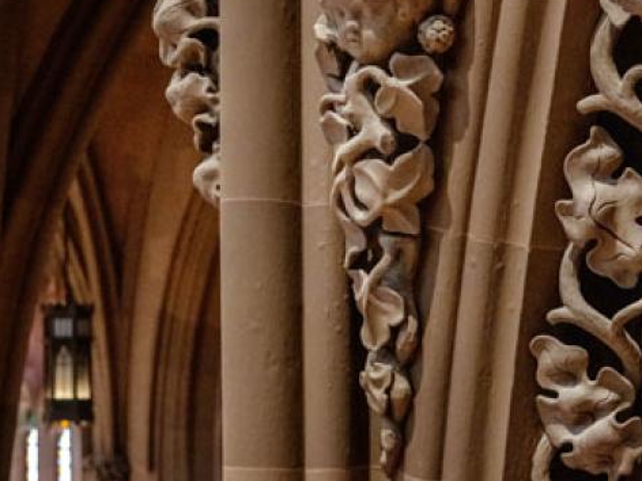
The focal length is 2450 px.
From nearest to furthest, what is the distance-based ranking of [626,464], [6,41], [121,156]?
[626,464] → [6,41] → [121,156]

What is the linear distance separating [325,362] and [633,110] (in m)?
0.58

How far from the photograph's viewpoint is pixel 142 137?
515 inches

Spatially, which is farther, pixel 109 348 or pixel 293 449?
pixel 109 348

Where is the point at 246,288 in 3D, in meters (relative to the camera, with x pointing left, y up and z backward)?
(0.10, -0.07, -3.33)

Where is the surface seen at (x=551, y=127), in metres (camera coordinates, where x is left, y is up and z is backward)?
(-0.29, 0.14, -3.04)

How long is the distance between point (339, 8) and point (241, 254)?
42 cm

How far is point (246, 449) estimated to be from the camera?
3335 millimetres

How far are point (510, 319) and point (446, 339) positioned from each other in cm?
10

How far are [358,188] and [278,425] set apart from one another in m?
0.38

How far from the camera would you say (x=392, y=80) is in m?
3.06

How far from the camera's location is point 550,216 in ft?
10.1

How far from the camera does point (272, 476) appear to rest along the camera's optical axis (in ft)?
10.9

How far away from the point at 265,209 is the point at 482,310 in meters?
0.37

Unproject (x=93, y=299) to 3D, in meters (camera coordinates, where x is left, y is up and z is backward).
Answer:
(1.26, -0.33, -13.68)

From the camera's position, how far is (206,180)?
3.49 meters

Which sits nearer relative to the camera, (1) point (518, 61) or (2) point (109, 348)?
(1) point (518, 61)

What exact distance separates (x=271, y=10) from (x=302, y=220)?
0.94 feet

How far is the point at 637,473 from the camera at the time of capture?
3031mm

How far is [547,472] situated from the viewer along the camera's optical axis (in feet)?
10.1

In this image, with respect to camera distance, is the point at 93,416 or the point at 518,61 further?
the point at 93,416

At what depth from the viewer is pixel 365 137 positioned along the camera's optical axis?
310cm

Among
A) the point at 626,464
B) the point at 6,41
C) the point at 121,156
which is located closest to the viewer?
the point at 626,464
